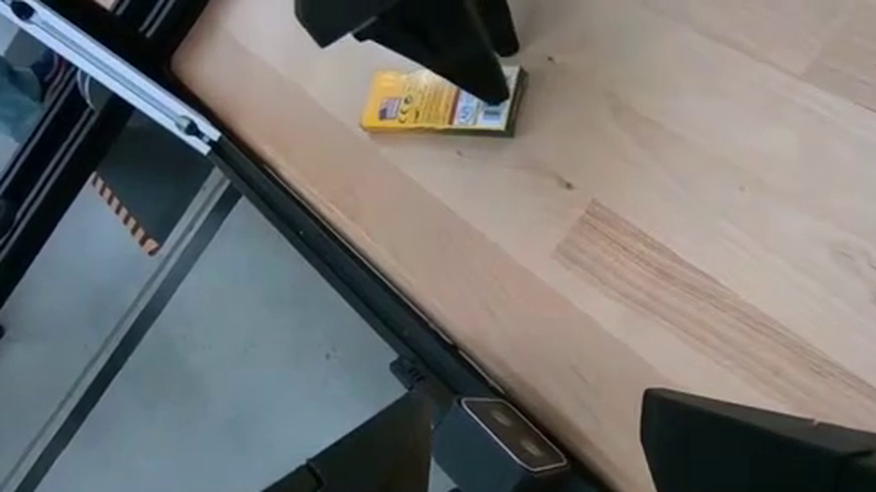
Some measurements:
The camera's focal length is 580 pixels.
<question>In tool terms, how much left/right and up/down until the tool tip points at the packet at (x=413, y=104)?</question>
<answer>Left 5.7 centimeters, then up 5.4 centimeters.</answer>
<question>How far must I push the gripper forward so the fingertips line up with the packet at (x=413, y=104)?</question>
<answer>Around 26.4 centimeters.</answer>
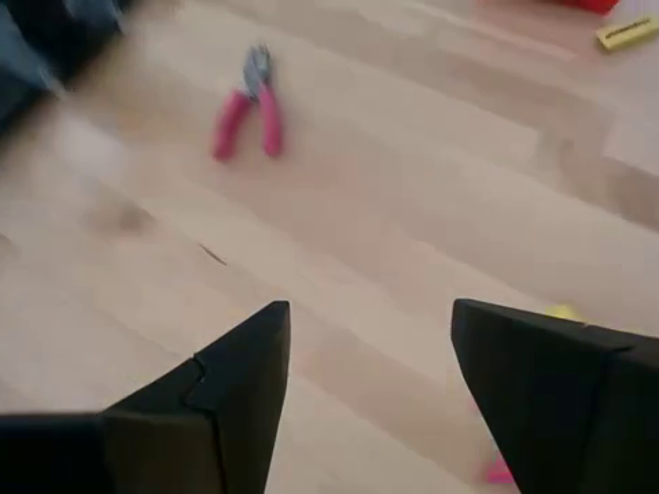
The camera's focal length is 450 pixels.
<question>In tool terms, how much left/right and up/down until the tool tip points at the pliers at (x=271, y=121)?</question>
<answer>Left 7.2 centimeters, then up 1.8 centimeters.</answer>
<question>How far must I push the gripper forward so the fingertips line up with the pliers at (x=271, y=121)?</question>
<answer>Around 33.4 centimeters.</answer>
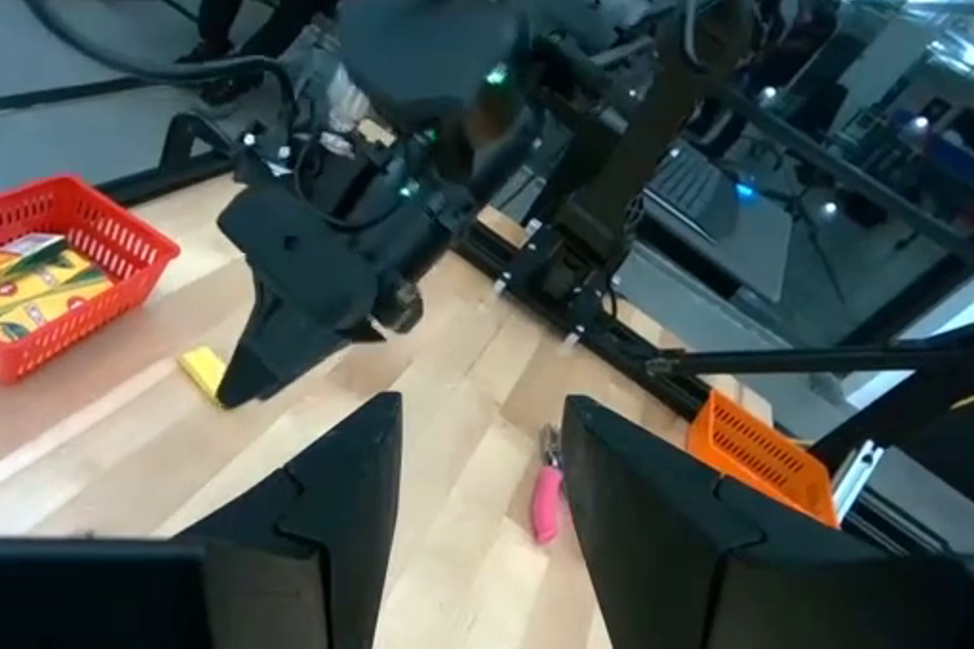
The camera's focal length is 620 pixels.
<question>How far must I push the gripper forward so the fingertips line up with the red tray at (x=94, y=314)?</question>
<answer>Around 30.0 centimeters.</answer>
